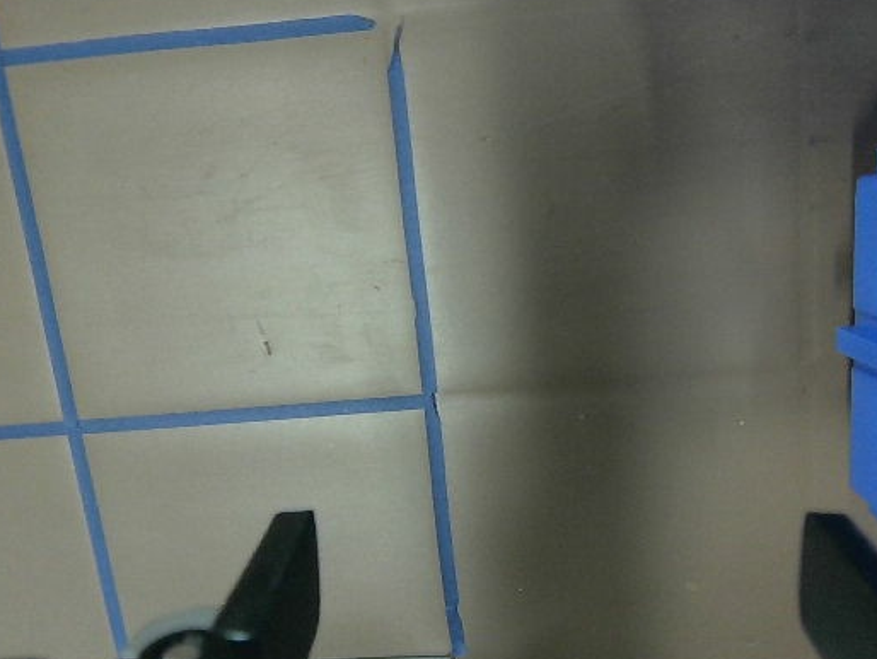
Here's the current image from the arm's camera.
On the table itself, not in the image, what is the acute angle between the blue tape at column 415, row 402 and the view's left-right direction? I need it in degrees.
6

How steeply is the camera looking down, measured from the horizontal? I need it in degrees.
73

